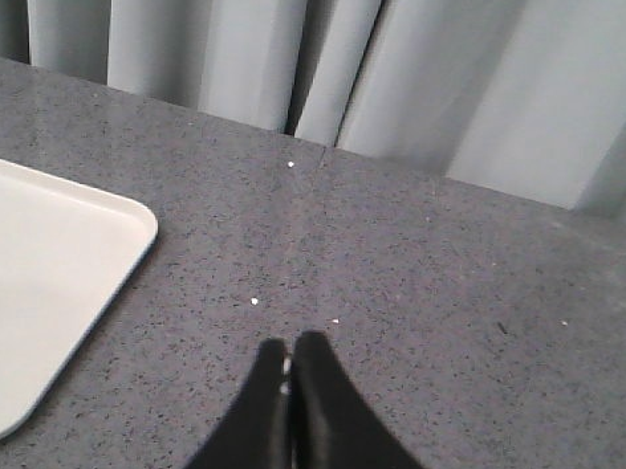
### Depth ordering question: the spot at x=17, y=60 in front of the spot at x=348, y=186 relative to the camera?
no

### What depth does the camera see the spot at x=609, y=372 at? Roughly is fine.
The camera is separated from the spot at x=609, y=372 by 473 millimetres.

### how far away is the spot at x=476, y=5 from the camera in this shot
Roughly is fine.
The spot at x=476, y=5 has a depth from the camera of 564 millimetres.

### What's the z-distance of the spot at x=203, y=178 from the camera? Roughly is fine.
Measured from the camera, the spot at x=203, y=178 is 558 millimetres away.

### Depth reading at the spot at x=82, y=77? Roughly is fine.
From where the picture was taken, the spot at x=82, y=77 is about 682 millimetres away.

